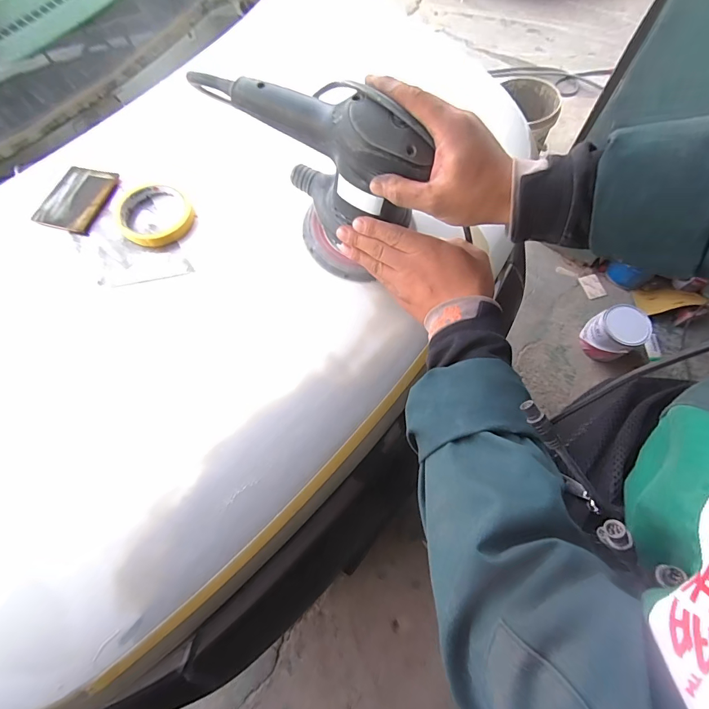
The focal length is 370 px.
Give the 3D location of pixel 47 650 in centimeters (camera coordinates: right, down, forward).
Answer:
(-28.7, 27.6, 34.7)

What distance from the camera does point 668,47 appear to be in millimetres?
891

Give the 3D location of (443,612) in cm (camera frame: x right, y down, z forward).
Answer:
(5.1, 14.9, 21.4)

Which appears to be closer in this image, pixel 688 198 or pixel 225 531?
pixel 688 198

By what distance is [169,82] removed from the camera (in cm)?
56.1

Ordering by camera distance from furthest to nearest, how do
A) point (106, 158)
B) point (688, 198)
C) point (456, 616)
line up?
point (106, 158)
point (688, 198)
point (456, 616)

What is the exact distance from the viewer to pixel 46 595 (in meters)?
0.359

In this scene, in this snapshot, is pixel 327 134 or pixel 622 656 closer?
pixel 622 656

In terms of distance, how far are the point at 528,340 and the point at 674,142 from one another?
1250 mm

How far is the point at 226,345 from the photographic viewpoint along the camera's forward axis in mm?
434

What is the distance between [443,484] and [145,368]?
350mm

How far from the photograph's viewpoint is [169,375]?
1.388 feet

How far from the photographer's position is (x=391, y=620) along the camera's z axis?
111.9 centimetres

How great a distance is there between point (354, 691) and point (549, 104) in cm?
229.1

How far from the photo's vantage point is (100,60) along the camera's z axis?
62.2 centimetres

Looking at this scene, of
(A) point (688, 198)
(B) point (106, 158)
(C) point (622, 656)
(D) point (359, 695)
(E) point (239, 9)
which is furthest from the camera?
(D) point (359, 695)

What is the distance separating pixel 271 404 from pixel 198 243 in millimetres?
227

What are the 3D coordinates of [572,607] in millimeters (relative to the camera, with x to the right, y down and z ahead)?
(104, 120, 176)

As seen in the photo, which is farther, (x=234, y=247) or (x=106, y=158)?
(x=106, y=158)

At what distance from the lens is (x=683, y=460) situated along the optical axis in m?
0.188

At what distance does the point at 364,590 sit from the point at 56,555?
999 mm

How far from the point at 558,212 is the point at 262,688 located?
4.626 ft

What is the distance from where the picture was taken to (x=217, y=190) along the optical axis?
0.483 metres
